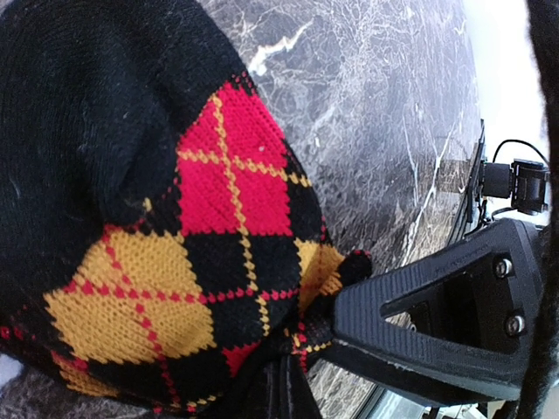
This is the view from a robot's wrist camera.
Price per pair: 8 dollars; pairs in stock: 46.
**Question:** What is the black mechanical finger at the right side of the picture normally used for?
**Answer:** It is normally used for gripping and holding objects.

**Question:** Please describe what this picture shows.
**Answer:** A black knitted item with a red and yellow argyle pattern lies on a dark marbled surface beside a black gripper finger.

**Question:** How far would I have to move to get from the sock @ x=175, y=218 to pixel x=257, y=22 in a straight line? No need to be exact. Don't use digits.
**Answer:** Sixty-seven millimetres

**Question:** The sock @ x=175, y=218 — depth? No need to be exact. Don't use digits.
**Answer:** Fifty-nine millimetres

**Question:** In this image, which is closer: pixel x=368, y=331 or pixel x=320, y=24?
**Answer:** Pixel x=368, y=331

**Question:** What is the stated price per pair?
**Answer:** 8 dollars

**Question:** Please report the distance between the lens and pixel x=509, y=99. No need to be exact. Don't use digits.
**Answer:** Five hundred millimetres

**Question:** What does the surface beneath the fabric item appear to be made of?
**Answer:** Dark veined marble or a similar stone

